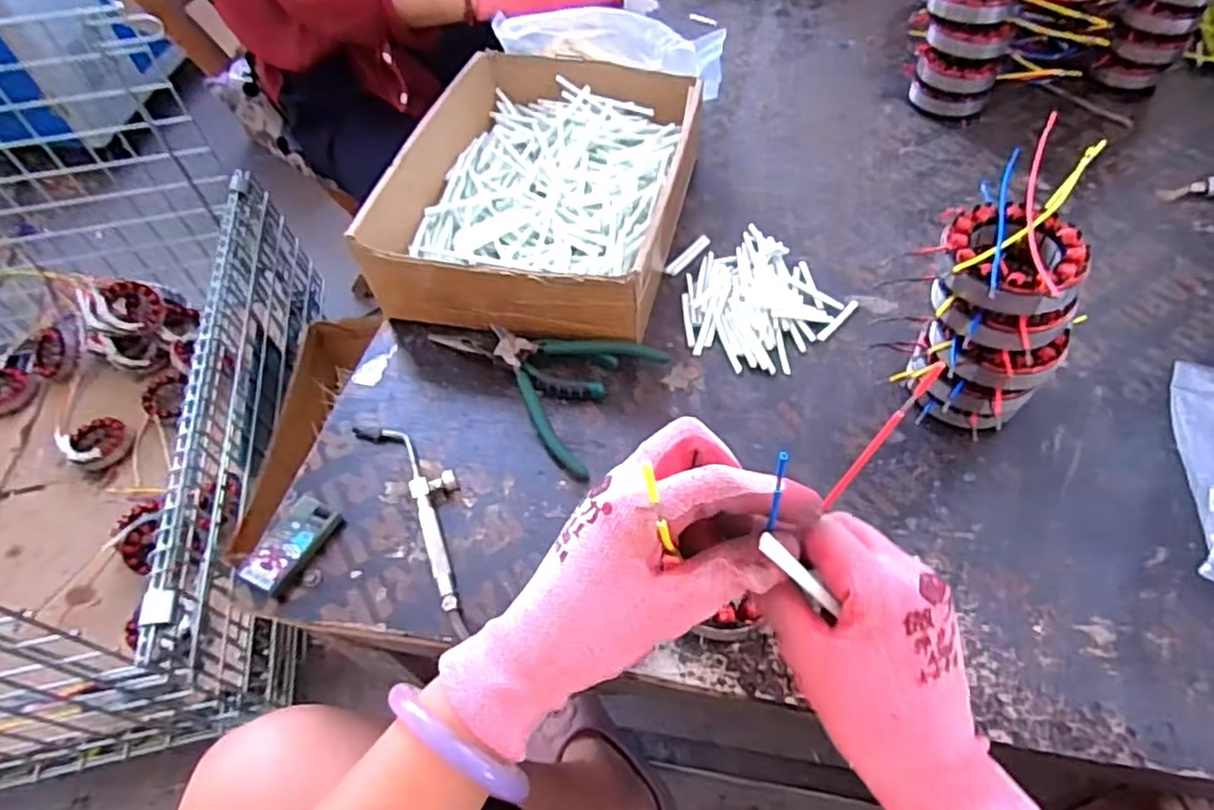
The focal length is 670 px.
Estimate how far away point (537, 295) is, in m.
0.598
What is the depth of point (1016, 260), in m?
0.415
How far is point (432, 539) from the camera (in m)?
0.472
